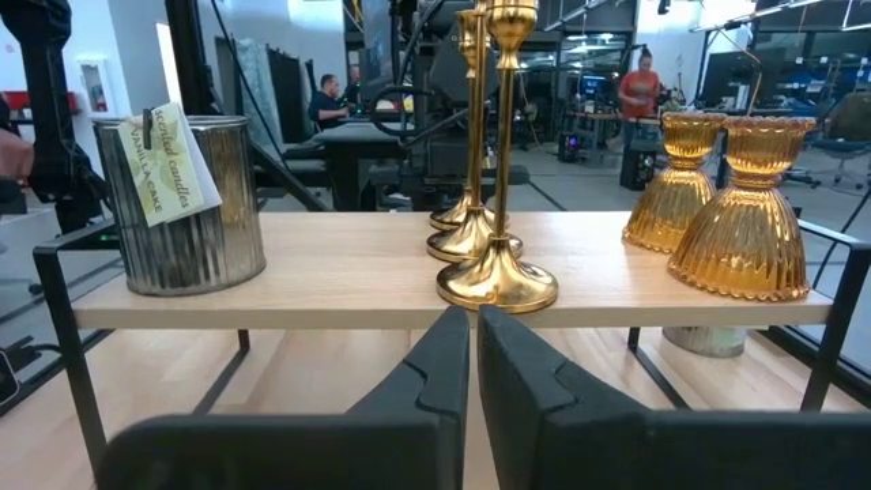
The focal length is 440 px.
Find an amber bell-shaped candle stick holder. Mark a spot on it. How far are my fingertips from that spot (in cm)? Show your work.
Where the fingertips would meet: at (475, 321), depth ≈ 10.9 cm
Amber bell-shaped candle stick holder: at (739, 253), depth ≈ 23.7 cm
Forward = object depth − fingertip depth = 23.7 − 10.9 = 12.8 cm
Right of the fingertips ≈ 15.5 cm
Down from the fingertips ≈ -1.5 cm
Total distance = √(forward² + right² + down²) = √(12.8² + 15.5² + (-1.5)²) = 20.2 cm
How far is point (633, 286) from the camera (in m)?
0.25
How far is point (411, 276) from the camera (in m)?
0.27
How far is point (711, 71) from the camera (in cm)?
385.0
